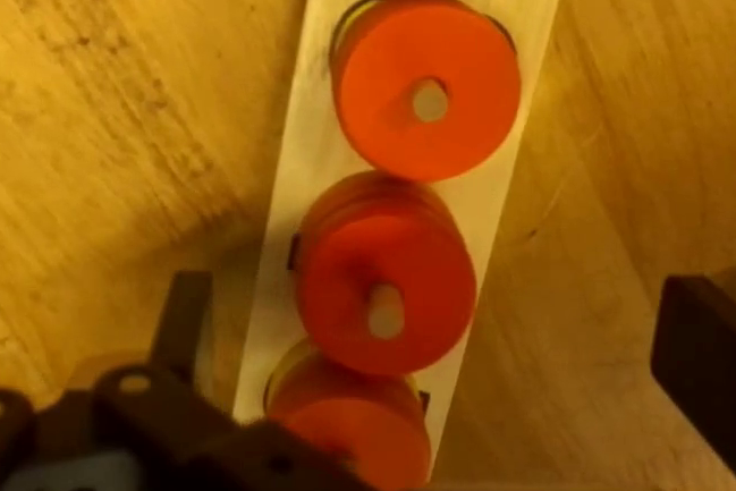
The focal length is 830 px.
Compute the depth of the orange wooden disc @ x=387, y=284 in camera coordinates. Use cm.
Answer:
Approx. 16.4 centimeters.
